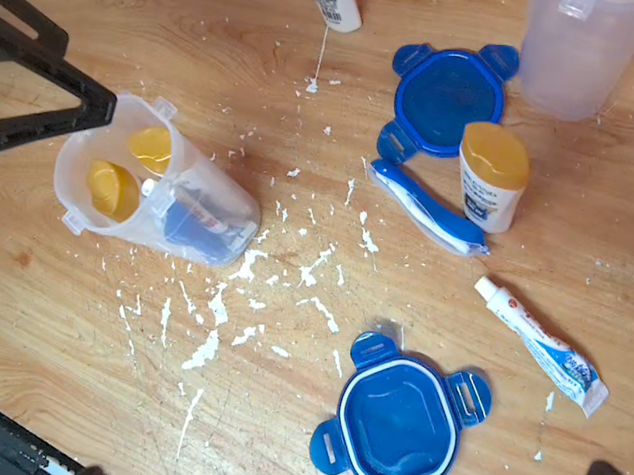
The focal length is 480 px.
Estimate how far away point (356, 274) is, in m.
0.38
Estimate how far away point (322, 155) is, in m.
0.41
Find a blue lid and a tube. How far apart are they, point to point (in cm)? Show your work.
Blue lid: at (451, 95), depth ~ 39.1 cm
Tube: at (561, 361), depth ~ 31.5 cm
Offset in the image plane ~ 18.8 cm
Depth offset = 39.1 - 31.5 = 7.6 cm
Total distance = sqrt(offset in the image plane**2 + depth offset**2) = sqrt(18.8**2 + 7.6**2) = 20.3 cm
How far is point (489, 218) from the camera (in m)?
0.32
